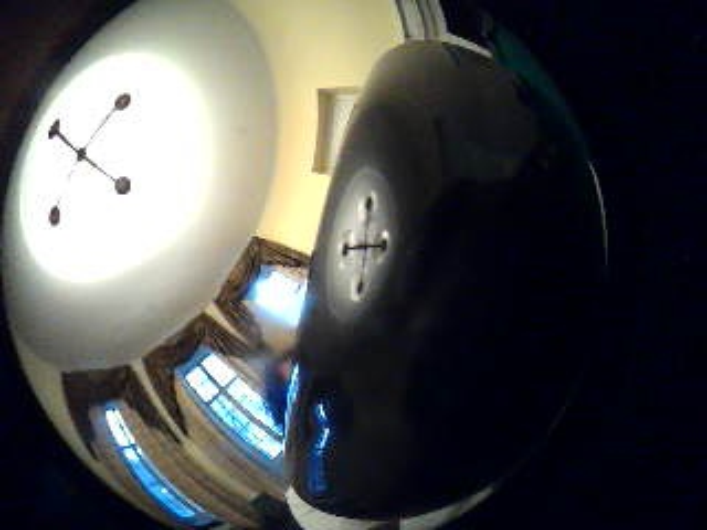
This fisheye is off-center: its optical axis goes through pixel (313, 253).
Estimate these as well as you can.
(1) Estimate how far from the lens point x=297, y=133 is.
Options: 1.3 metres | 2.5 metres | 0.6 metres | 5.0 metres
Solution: 2.5 metres
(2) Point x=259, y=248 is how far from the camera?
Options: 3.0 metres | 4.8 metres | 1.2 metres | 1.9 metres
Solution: 3.0 metres
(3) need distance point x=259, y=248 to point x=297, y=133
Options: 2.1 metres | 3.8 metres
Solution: 2.1 metres
